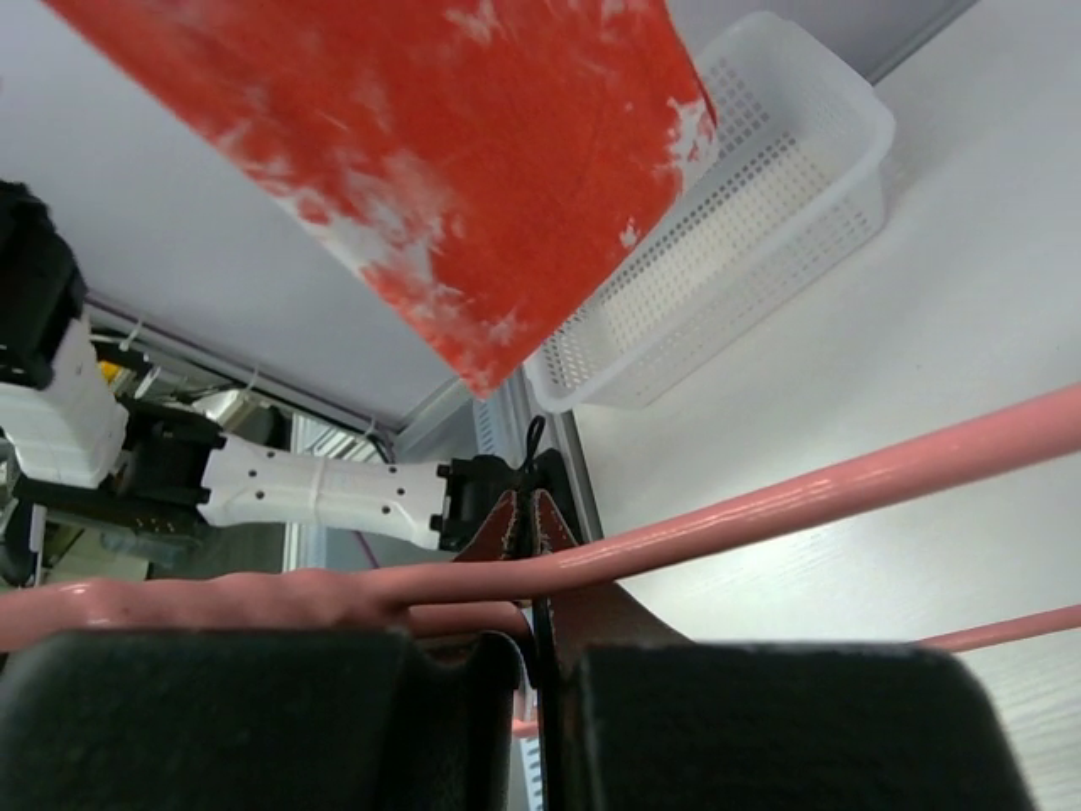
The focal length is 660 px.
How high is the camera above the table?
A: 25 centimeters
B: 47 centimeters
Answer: B
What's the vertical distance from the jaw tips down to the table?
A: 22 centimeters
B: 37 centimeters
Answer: B
